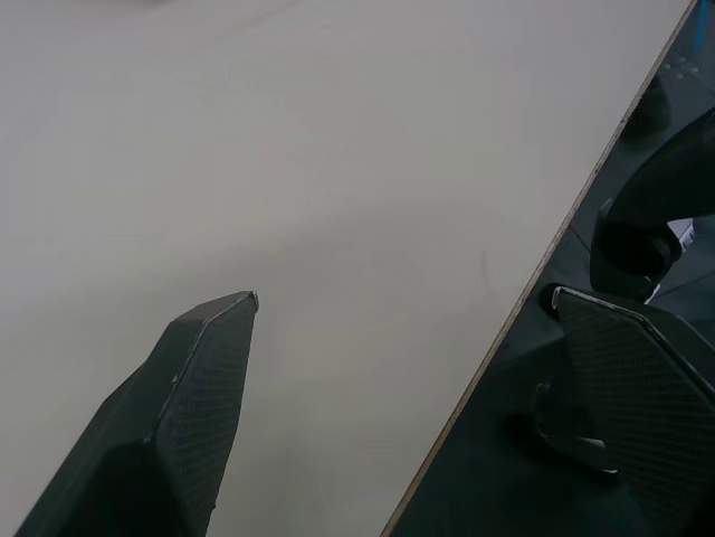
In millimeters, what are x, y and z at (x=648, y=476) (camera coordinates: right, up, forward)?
(46, -32, 69)

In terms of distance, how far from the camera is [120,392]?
6.2 cm

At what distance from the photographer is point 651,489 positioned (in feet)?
0.222

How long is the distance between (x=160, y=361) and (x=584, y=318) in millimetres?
78

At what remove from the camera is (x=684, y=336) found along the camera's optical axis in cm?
6.9

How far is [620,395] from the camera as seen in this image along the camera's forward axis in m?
0.076

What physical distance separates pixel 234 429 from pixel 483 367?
63mm

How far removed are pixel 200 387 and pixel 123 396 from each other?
0.036 feet

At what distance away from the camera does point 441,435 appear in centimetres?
10.7

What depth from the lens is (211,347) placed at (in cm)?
7.3

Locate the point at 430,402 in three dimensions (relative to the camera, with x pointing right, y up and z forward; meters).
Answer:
(0.018, -0.032, 0.107)

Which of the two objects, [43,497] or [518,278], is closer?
[43,497]

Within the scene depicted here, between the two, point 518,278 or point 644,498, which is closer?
point 644,498

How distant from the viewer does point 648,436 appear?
69 mm

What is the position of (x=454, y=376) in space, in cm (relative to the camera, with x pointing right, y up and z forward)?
(2.4, -2.6, 11.1)

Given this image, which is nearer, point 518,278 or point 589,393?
point 589,393

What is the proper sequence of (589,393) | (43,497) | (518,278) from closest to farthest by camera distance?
(43,497)
(589,393)
(518,278)

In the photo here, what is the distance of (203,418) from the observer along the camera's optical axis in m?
0.068

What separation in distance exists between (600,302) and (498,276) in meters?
0.042

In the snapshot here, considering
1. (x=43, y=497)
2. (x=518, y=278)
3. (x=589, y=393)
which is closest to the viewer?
(x=43, y=497)

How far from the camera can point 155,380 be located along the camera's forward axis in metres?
0.062
